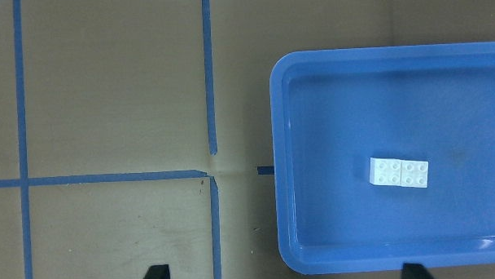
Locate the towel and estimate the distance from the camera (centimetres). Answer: This photo doesn't show any towel.
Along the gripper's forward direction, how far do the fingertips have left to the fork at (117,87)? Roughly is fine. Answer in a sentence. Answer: I don't see the fork anywhere in the frame.
